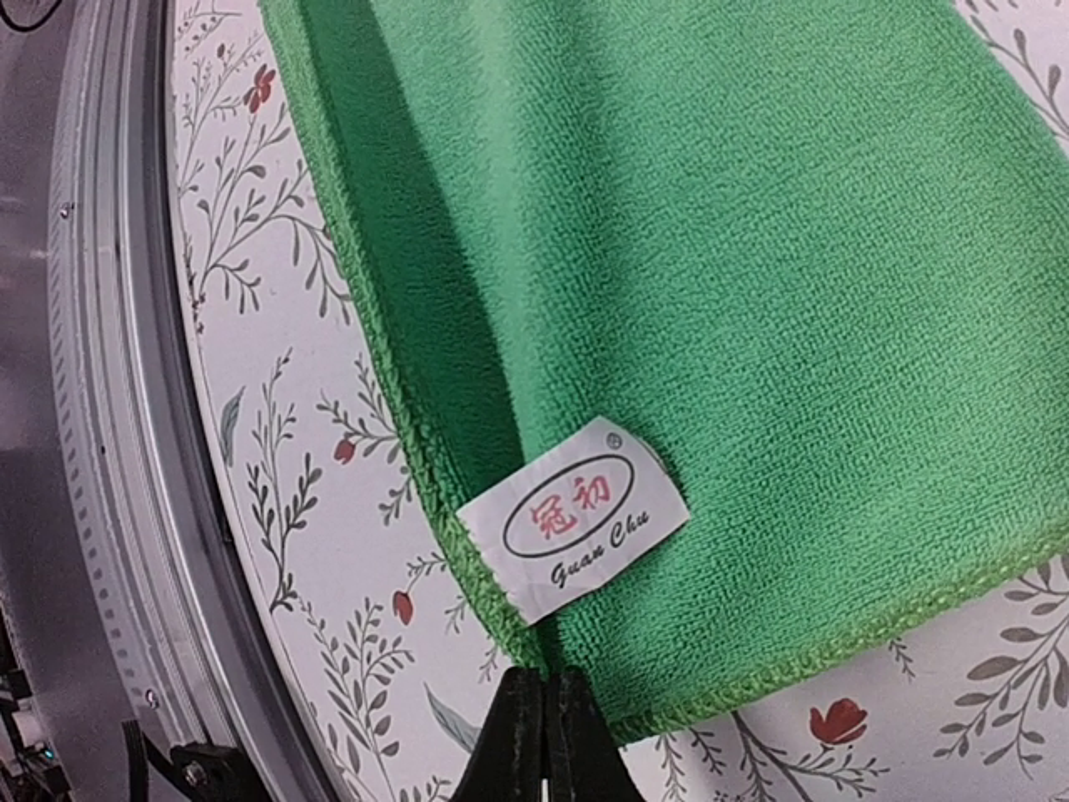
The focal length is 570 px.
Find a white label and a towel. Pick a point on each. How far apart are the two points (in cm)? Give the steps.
White label: pixel (555, 530), depth ≈ 10.8 cm
Towel: pixel (759, 233), depth ≈ 10.1 cm
Offset across the image ≈ 6.9 cm
Depth offset = 10.8 − 10.1 = 0.7 cm
Distance = √(offset across the image² + depth offset²) = √(6.9² + 0.7²) = 6.9 cm
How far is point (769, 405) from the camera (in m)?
0.100
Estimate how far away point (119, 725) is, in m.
0.243
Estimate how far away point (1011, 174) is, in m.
0.077
